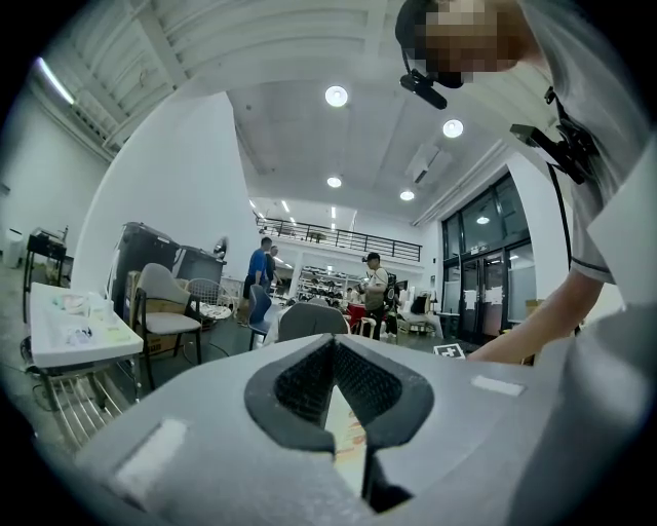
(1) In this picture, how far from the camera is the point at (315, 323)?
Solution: 86.9 centimeters
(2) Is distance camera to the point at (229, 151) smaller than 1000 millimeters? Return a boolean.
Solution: false
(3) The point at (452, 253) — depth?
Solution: 473.9 centimeters
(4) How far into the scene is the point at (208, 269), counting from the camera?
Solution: 171.7 centimeters
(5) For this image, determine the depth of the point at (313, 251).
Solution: 608.7 centimeters
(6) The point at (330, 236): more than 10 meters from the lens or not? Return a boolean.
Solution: false
